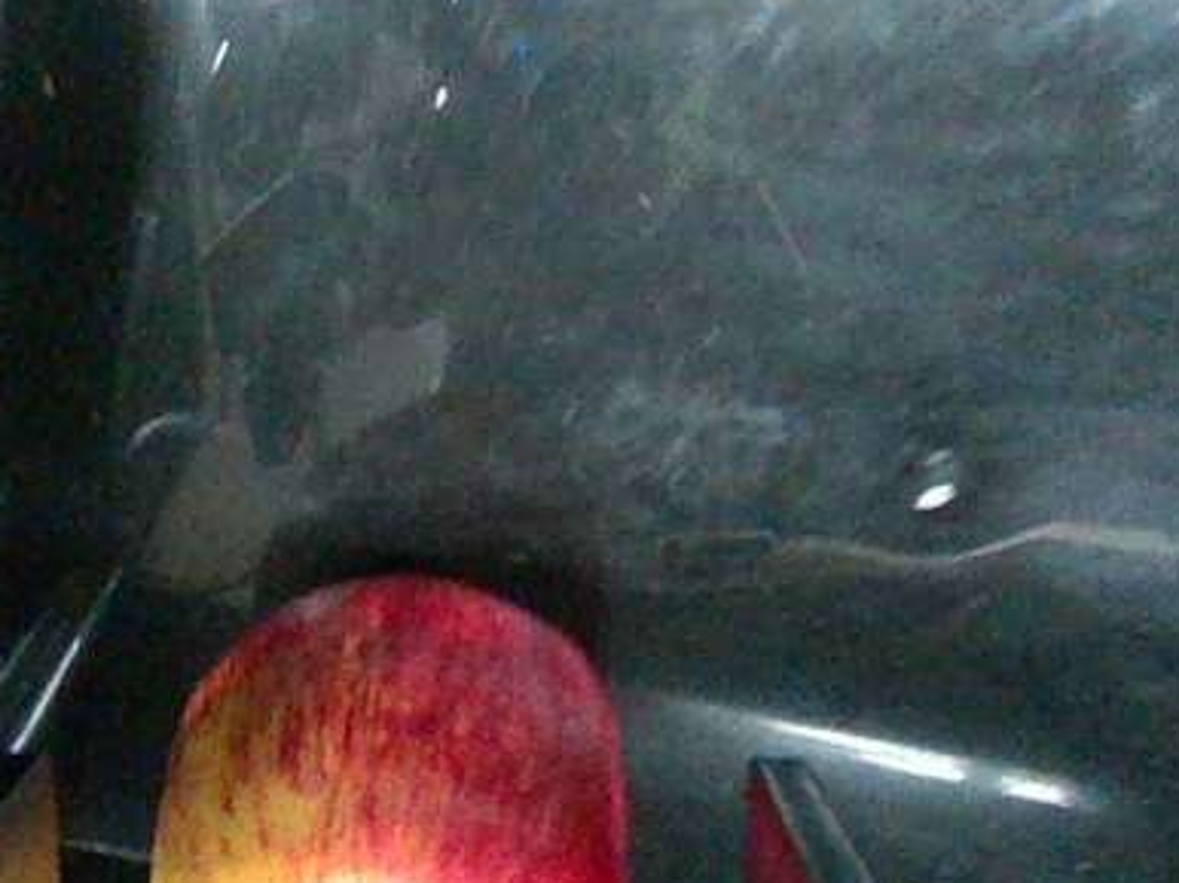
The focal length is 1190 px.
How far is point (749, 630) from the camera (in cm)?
19.6
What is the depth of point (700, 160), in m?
0.17
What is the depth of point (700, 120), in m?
0.17
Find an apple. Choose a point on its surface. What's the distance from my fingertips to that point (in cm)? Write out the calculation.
Where the fingertips would meet: pixel (399, 824), depth ≈ 16.4 cm
Apple: pixel (392, 835), depth ≈ 13.8 cm
Ahead = object depth - fingertip depth = 13.8 - 16.4 = -2.6 cm
Right of the fingertips ≈ 0.1 cm
Down from the fingertips ≈ -0.9 cm
Straight-line distance = sqrt(ahead^2 + right^2 + down^2) = sqrt((-2.6)^2 + 0.1^2 + (-0.9)^2) = 2.8 cm
